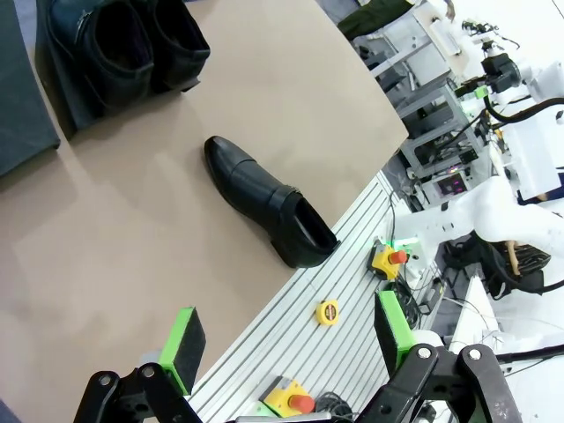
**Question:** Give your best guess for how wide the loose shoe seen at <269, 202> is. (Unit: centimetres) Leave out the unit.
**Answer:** 7.7

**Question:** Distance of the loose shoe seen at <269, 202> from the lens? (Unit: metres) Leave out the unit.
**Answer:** 0.481

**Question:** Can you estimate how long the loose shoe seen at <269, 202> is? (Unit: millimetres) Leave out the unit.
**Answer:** 270

